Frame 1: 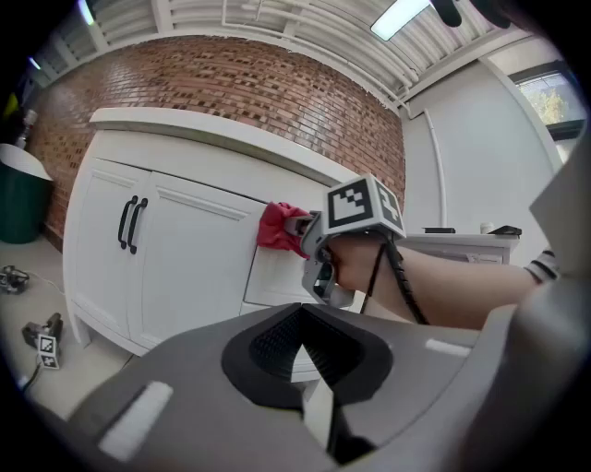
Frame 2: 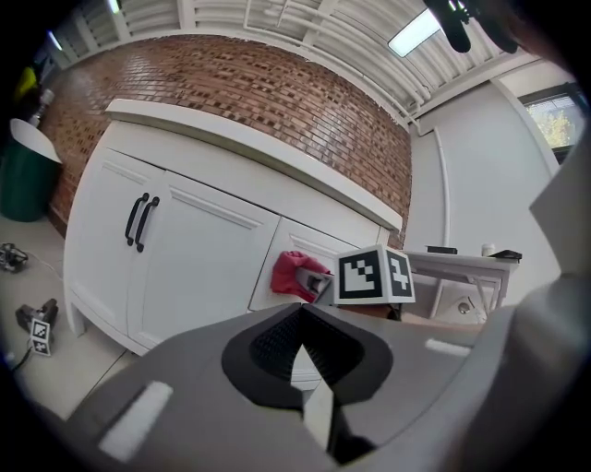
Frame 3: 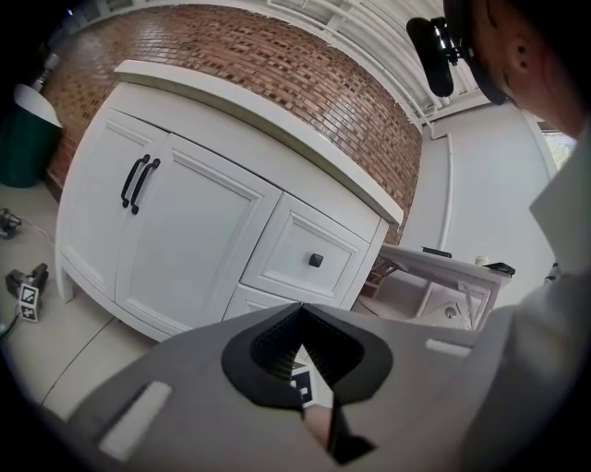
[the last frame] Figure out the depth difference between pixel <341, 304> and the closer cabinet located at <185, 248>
14.8 cm

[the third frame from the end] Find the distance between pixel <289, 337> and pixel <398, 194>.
162.1 cm

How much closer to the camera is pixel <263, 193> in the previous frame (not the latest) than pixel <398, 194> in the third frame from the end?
91.1 cm

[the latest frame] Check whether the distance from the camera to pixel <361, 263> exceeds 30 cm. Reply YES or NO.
YES

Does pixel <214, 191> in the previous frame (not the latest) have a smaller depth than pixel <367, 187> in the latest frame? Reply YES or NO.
YES

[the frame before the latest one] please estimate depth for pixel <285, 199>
32.5 cm

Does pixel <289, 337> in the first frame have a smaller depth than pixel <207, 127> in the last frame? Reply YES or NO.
YES

